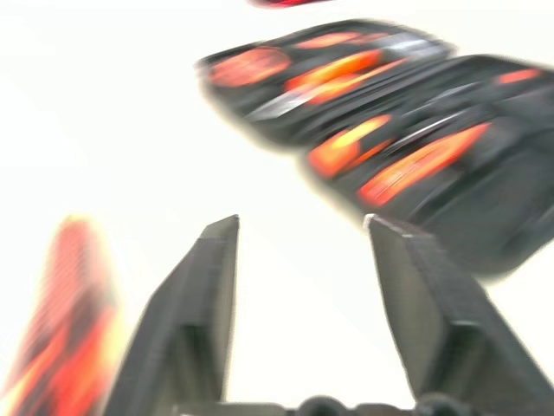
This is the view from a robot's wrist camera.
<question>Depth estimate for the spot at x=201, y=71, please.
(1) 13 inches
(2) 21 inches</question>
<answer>1</answer>
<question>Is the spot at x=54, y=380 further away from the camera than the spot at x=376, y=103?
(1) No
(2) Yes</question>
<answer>1</answer>
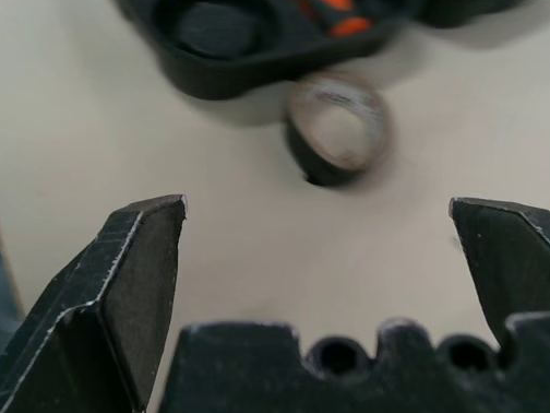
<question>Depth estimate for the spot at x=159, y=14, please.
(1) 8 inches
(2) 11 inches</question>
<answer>1</answer>
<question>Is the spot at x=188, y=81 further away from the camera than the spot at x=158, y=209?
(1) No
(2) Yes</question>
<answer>2</answer>
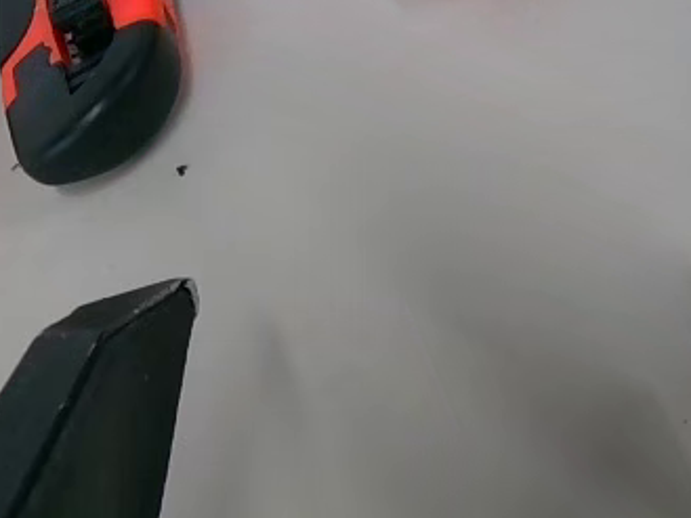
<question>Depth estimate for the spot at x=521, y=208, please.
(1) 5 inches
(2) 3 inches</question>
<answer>1</answer>
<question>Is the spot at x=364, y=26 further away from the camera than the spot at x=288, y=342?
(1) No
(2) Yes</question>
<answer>2</answer>
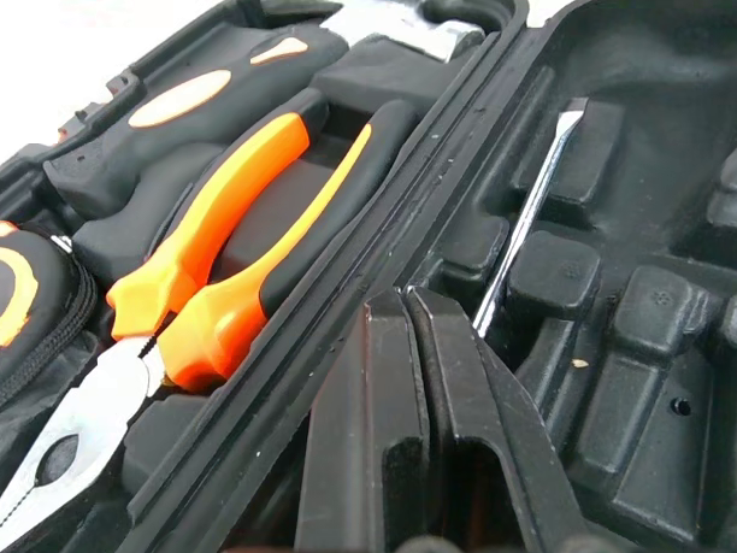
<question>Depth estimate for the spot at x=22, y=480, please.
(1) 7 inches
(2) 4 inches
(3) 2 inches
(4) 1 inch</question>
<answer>2</answer>
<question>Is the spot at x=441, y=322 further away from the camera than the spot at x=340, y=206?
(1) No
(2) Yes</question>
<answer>1</answer>
